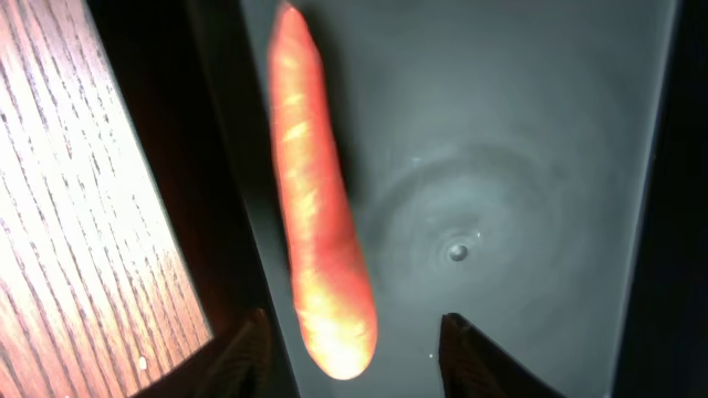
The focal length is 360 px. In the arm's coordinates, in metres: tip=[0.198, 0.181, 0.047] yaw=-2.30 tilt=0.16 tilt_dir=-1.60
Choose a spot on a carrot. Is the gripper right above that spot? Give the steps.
Carrot: at (335, 305)
Where the gripper would land: (344, 283)
Gap right in the image ≈ -0.003 m
Gap up in the image ≈ -0.007 m
Image right, in the arm's axes = (cos(yaw), sin(yaw)) = (cos(-2.30), sin(-2.30)) = (-0.666, -0.746)
Image up, in the arm's axes = (-sin(yaw), cos(yaw)) = (0.746, -0.666)
Move = gap right × image right + gap up × image up = -0.003 × (-0.666, -0.746) + (-0.007) × (0.746, -0.666) = (-0.003, 0.007) m
Goal = tip + move = (0.198, 0.181) + (-0.003, 0.007) = (0.195, 0.188) m
Distance to move = √((-0.003)² + 0.007²) = 0.008 m
Lined up (within 0.02 m)? 0.008 < 0.02, so yes
